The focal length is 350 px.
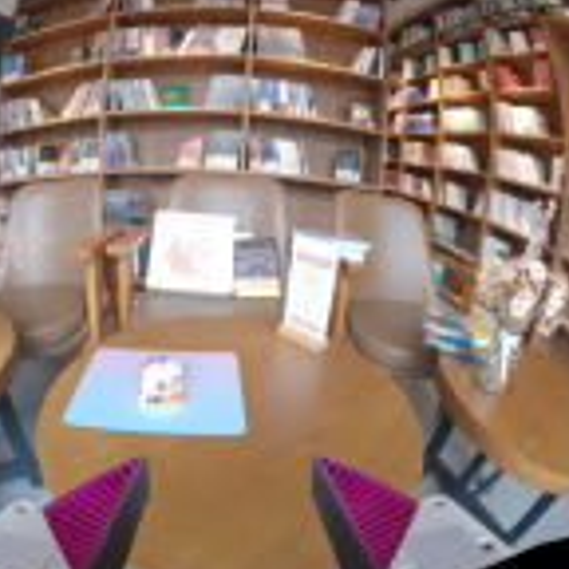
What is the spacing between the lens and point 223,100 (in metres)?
1.827

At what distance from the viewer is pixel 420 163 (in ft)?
10.760

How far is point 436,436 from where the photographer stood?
0.904 metres

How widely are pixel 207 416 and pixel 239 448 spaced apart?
0.240ft

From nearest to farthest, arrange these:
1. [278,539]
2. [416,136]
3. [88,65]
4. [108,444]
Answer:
[278,539]
[108,444]
[88,65]
[416,136]

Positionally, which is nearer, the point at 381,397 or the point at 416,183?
the point at 381,397

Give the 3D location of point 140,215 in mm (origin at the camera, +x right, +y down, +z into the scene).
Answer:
(-874, -452, 1991)

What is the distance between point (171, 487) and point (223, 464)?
7.4 centimetres

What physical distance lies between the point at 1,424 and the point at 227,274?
0.843m

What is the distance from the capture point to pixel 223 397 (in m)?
0.502

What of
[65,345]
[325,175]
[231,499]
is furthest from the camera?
[325,175]

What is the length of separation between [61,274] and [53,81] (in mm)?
1649

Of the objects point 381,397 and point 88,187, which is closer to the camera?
point 381,397

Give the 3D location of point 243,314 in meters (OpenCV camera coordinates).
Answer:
(-0.122, 0.087, 1.020)

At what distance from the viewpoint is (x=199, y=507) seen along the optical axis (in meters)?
0.312

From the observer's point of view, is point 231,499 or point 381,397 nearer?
point 231,499

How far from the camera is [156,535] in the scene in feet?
0.875

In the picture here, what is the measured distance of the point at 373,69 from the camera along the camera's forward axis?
1891 millimetres

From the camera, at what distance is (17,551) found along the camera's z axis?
0.159 feet

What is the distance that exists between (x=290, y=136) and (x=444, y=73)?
1939 mm

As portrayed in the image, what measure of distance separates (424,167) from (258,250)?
2933 mm

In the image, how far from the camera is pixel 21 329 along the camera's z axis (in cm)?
74.3

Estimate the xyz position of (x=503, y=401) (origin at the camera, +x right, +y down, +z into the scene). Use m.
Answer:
(0.472, 0.219, 0.584)
